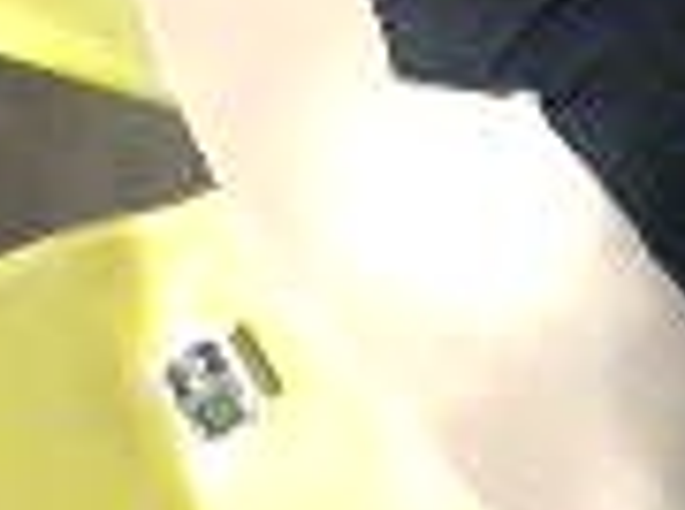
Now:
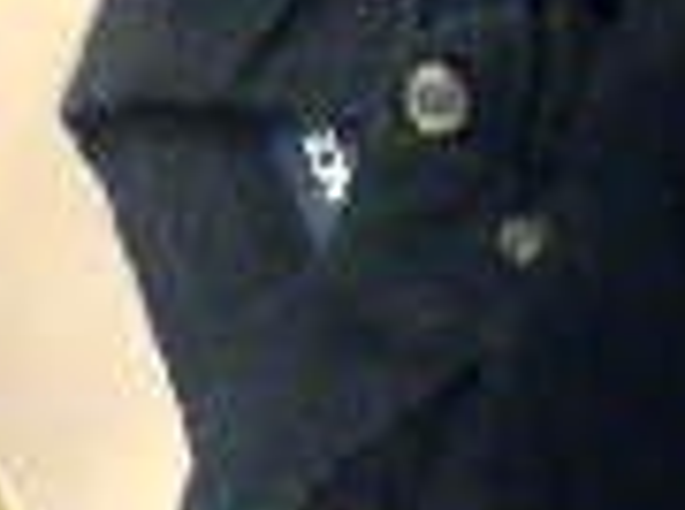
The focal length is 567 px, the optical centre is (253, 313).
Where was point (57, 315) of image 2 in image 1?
[411, 153]
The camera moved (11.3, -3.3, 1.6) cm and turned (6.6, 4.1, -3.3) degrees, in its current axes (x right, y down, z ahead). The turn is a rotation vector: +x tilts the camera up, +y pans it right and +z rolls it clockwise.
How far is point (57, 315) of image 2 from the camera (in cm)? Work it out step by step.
Same point in image 1: (411, 153)
Lens distortion: small
Corrected for the turn = (411, 153) rotated by (-6.6, -4.1, 3.3) degrees = (371, 231)
Disparity in x = 371 - 57 = 314 px
Pixels from centre = 371 - 253 = 118 px
Depth = (focal length × move right - pixels from centre × move ahead) / disparity = (567 × 11.3 - 118 × 1.6) / 314 = (6407.1 - 188.8) / 314 = 6218.3 / 314 = 19.8 cm
